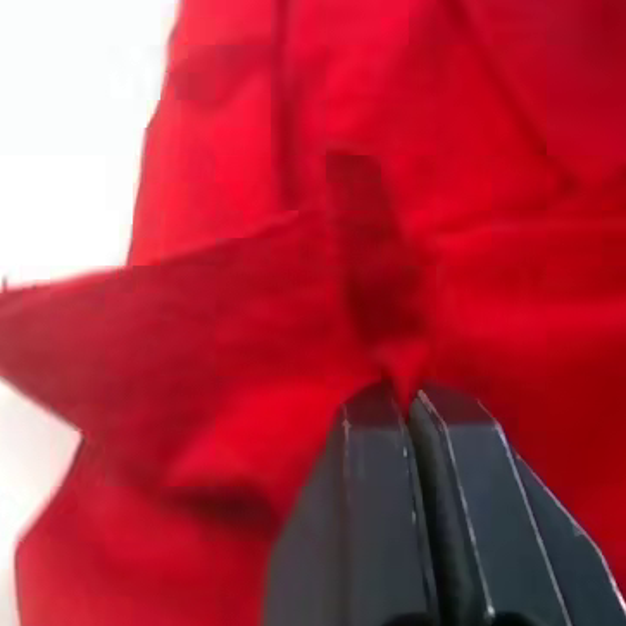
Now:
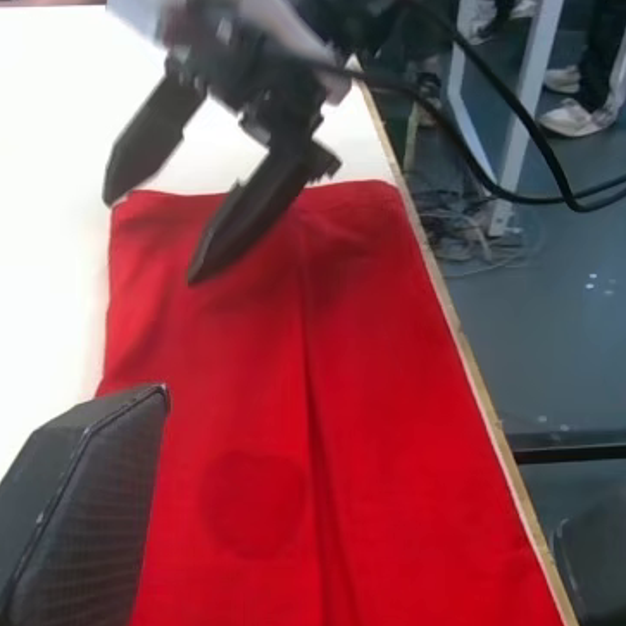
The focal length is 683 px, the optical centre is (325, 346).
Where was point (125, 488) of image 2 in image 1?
on the gripper
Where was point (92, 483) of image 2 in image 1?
on the gripper
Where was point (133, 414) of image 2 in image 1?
on the gripper
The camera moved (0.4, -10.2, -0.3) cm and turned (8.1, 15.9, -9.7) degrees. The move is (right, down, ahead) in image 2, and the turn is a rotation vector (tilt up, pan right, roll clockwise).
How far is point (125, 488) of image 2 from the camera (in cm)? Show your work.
Match in image 1: it moves with the camera, so can't triangulate
Depth by eye ≈ 8.0 cm
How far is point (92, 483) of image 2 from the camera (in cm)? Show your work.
Match in image 1: it moves with the camera, so can't triangulate
Depth by eye ≈ 7.2 cm
